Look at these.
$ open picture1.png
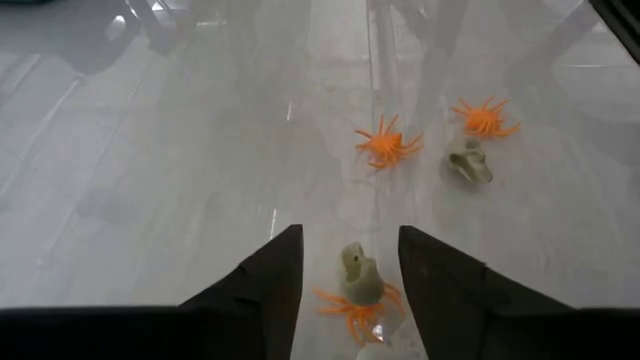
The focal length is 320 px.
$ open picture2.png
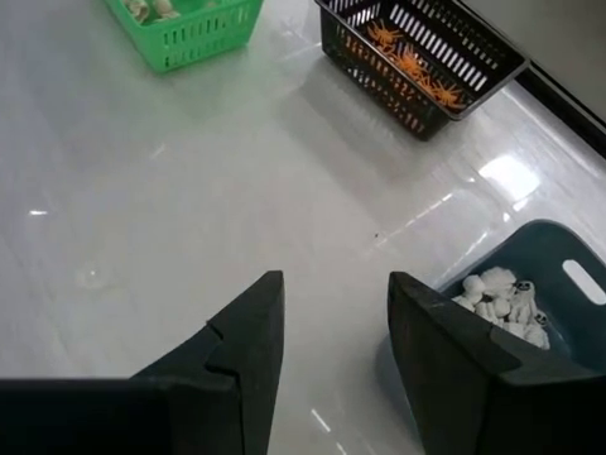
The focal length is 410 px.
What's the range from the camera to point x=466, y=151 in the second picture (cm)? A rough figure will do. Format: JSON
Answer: {"result_cm": 36}
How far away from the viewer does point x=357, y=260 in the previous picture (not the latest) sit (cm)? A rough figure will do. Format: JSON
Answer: {"result_cm": 13}
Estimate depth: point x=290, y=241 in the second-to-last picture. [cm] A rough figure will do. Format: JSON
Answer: {"result_cm": 9}
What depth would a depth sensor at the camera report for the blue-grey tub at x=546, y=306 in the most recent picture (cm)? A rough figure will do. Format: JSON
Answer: {"result_cm": 28}
